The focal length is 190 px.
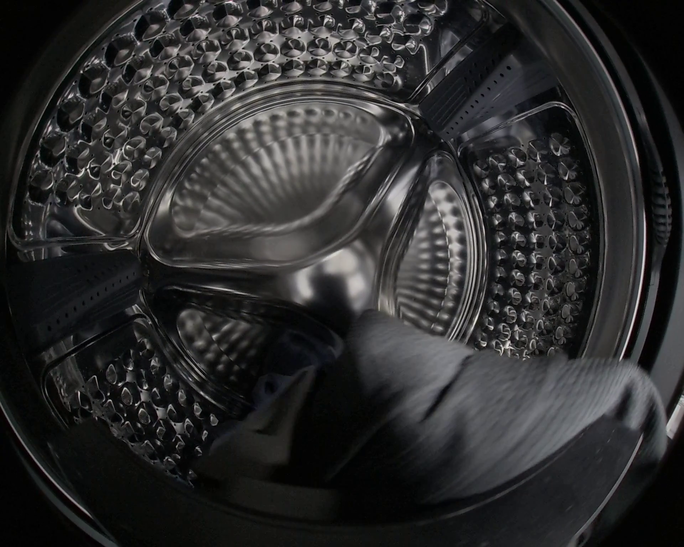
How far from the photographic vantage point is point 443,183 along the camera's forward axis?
0.227m

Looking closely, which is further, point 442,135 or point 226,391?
point 226,391

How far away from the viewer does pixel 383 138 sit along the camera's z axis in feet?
0.668

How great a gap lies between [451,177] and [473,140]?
2.44 inches

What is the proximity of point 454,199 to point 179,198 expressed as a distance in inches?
14.76

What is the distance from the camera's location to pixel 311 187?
0.628 ft

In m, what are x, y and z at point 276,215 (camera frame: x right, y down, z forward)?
(-0.067, -0.060, 0.184)

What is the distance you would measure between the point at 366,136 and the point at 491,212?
205 millimetres

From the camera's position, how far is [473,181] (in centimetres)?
21.9

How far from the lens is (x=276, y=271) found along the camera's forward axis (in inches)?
7.36

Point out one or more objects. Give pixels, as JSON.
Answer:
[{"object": "shiny drum", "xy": [284, 178]}, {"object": "grey clothes", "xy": [462, 407]}]

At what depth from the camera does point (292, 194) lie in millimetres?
186

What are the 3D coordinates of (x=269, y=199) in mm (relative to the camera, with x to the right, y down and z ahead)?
(-75, -78, 182)

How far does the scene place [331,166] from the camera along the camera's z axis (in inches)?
7.83

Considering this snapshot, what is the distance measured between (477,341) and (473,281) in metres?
0.097

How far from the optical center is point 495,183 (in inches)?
7.34
